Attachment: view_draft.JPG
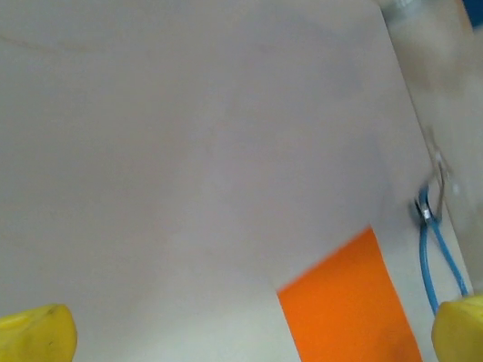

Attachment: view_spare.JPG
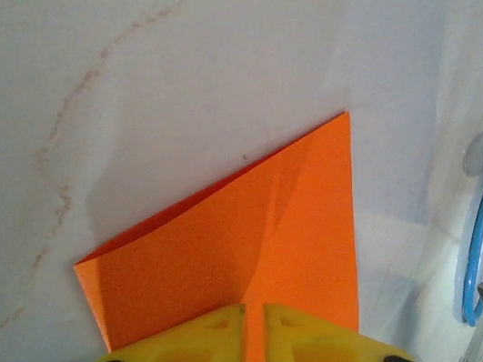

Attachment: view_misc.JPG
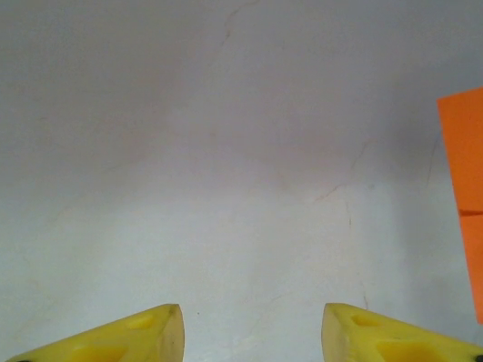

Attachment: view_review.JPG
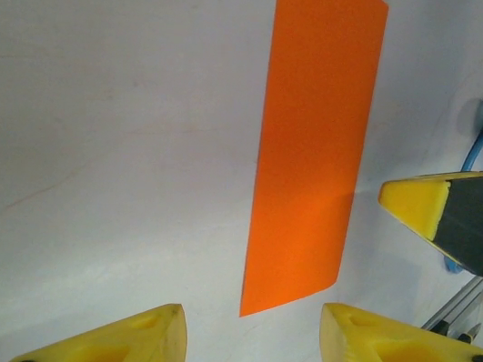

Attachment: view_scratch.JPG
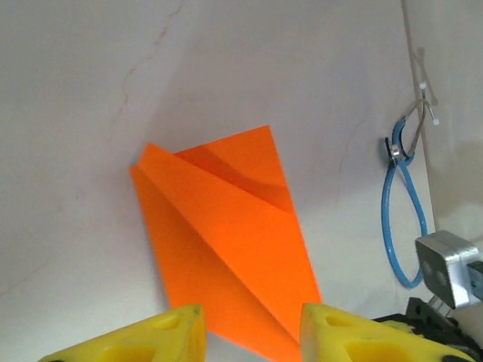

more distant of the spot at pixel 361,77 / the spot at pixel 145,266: The spot at pixel 361,77.
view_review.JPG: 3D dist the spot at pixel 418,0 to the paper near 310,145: 6.1 inches.
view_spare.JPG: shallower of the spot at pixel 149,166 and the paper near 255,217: The spot at pixel 149,166.
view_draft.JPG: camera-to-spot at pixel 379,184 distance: 19.1 inches.
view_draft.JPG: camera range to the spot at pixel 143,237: 8.8 inches.
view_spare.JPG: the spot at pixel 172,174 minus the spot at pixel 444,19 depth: -4.3 inches.
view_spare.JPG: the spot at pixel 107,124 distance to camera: 2.5 inches.
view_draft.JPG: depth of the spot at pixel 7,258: 6.8 inches.
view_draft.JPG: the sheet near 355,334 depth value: 13.6 inches.
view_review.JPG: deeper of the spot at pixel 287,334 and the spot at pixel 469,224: The spot at pixel 287,334.
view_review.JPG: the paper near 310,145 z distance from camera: 8.7 inches.
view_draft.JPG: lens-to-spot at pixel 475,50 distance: 27.1 inches.
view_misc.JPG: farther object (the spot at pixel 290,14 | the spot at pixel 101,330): The spot at pixel 290,14.
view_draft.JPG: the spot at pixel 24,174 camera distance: 7.4 inches.
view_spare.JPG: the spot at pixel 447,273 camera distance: 11.3 inches.
